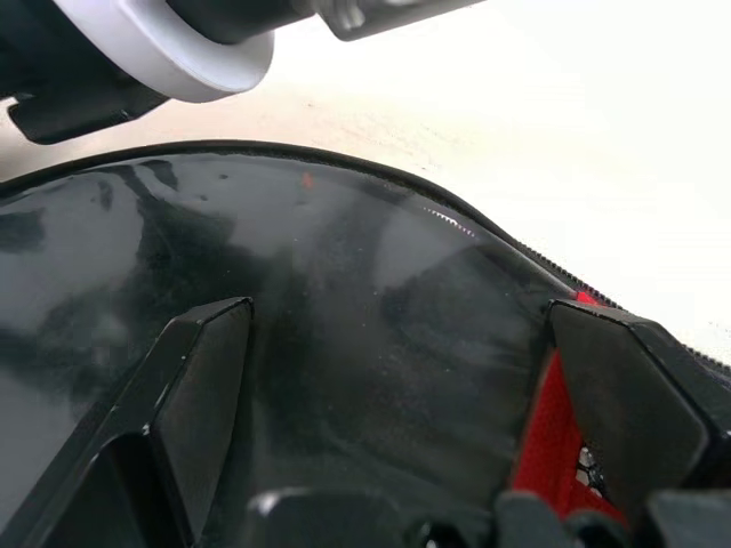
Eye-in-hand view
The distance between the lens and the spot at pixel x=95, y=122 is 3.8 inches.
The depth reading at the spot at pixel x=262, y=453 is 3.5 inches.
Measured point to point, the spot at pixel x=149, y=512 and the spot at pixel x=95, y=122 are 3.2 inches apart.
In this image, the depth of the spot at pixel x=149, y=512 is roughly 2.4 inches.
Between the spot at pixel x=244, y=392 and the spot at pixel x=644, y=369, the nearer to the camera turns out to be the spot at pixel x=644, y=369.
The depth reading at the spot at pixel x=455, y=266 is 4.4 inches.
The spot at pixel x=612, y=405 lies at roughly 3.0 inches from the camera.
